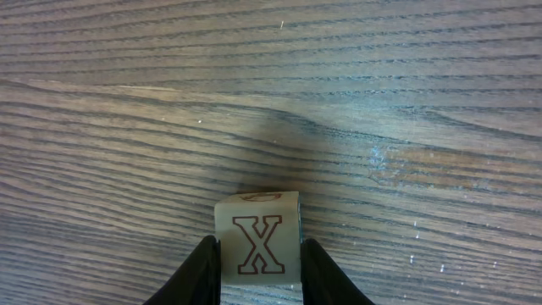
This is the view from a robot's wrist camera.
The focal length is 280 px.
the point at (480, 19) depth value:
120 mm
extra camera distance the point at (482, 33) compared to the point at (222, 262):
29 mm
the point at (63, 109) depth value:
144 mm
